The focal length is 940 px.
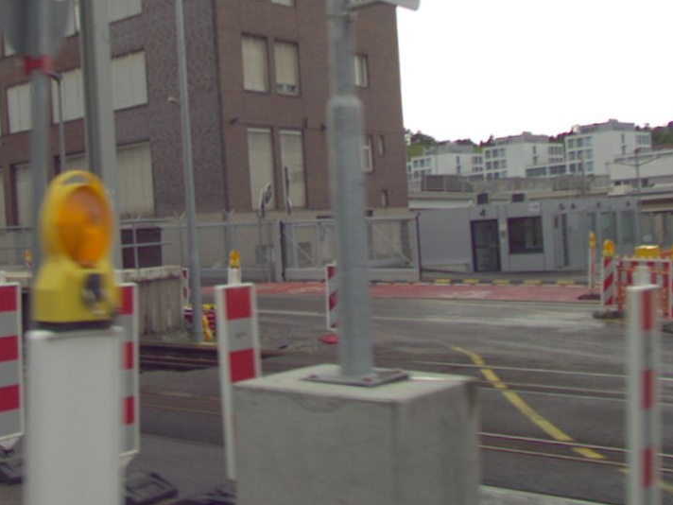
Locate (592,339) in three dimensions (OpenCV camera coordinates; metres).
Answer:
(4.09, 1.39, 16.68)

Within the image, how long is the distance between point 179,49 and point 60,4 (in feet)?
51.5

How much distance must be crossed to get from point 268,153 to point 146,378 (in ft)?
118

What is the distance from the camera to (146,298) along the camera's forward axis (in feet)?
18.2

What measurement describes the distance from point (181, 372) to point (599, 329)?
10.3 metres

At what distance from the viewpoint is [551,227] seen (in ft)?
129

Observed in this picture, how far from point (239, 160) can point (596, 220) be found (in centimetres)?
1558

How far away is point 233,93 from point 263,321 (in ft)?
80.2

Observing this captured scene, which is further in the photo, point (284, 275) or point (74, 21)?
point (284, 275)

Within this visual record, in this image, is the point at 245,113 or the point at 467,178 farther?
the point at 467,178

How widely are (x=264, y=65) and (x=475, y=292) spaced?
70.6 ft

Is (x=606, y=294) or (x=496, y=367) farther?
(x=606, y=294)

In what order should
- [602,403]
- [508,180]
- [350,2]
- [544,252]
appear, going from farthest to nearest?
[508,180] → [544,252] → [602,403] → [350,2]

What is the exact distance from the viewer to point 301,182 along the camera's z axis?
48.0m

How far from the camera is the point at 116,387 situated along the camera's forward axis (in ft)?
32.4

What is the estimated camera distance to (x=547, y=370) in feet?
36.7

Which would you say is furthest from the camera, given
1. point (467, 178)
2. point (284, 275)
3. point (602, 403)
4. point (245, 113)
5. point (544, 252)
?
point (467, 178)

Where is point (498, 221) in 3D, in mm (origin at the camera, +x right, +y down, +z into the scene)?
(6367, -1237, 40388)

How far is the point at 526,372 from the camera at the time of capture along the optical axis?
11101mm

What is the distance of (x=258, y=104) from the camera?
45054mm

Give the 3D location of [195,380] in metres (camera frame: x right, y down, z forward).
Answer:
(-1.54, 1.36, 10.17)

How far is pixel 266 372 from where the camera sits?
1097 centimetres

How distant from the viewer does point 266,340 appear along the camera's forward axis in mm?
17245
